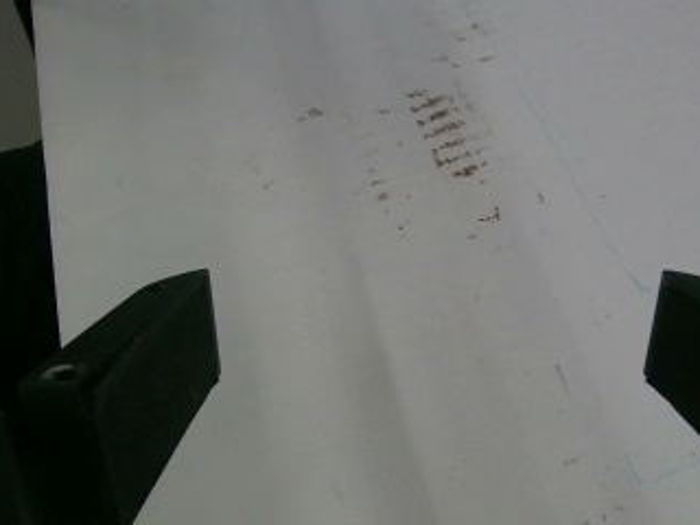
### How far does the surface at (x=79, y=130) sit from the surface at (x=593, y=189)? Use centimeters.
31.5 centimeters.

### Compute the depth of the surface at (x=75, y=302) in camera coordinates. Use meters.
0.258 meters.

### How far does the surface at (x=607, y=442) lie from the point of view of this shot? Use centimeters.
22.2 centimeters.

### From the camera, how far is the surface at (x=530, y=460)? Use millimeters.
220 millimeters.

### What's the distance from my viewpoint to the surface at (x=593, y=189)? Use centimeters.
27.7 centimeters.

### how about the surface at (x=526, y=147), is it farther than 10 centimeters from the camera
Yep.

